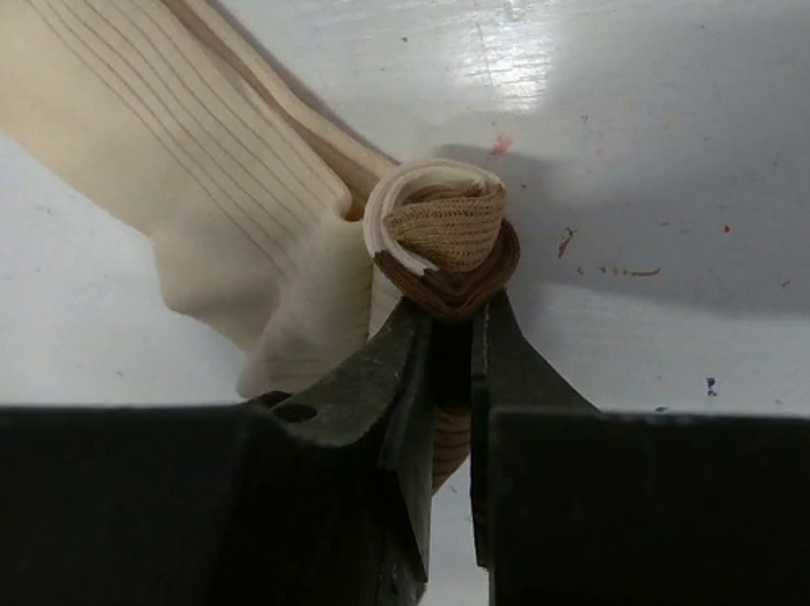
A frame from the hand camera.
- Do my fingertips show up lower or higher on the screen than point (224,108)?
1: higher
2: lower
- 2
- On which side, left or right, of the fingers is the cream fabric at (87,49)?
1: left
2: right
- 1
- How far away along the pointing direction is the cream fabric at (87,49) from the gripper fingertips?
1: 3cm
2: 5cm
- 2
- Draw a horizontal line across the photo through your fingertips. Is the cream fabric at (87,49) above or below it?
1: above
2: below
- 1
